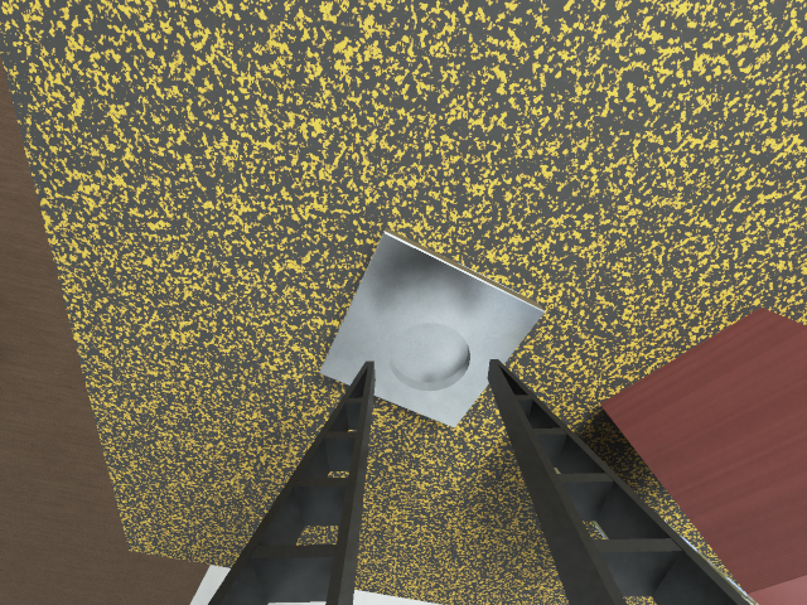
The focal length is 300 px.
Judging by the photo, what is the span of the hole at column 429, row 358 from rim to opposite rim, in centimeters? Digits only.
3.7
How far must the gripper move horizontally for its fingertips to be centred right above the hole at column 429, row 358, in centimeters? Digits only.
1.4
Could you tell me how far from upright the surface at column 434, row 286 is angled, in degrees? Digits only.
90
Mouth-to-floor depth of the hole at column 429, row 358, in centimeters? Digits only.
0.6
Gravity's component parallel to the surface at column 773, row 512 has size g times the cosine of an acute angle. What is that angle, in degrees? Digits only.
0
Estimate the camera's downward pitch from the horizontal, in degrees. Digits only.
66
